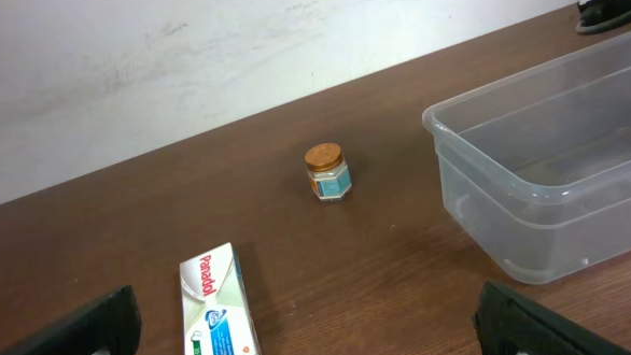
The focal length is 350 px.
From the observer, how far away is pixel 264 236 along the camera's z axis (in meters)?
0.363

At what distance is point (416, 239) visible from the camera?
0.312m

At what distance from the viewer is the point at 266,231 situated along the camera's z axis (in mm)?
368

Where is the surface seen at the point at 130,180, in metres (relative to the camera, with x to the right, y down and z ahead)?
(-0.288, 0.004, 0.538)

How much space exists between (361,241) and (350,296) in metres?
0.059

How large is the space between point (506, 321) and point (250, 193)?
371 mm

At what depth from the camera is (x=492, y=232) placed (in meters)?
0.265

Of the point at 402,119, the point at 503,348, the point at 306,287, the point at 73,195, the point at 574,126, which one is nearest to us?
the point at 503,348

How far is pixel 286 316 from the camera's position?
0.280m

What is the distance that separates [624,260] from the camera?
0.824ft

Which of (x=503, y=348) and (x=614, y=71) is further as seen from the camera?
(x=614, y=71)

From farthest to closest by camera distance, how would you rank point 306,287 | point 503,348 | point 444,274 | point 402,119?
point 402,119 > point 306,287 > point 444,274 > point 503,348

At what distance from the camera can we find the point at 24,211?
54.6 cm

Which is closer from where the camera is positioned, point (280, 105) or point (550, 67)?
point (550, 67)

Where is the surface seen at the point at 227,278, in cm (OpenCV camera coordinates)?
(-7.4, 8.4, 29.2)

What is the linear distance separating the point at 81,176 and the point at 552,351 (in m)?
0.697

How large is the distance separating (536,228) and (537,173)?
5.55 inches

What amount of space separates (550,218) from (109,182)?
58.0 cm

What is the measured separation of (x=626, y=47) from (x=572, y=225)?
197 mm

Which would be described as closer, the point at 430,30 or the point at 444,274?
the point at 444,274

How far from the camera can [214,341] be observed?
0.809 feet

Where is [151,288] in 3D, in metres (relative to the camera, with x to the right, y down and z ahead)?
(-0.163, 0.110, 0.342)

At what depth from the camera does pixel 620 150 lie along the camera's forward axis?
33.3 centimetres
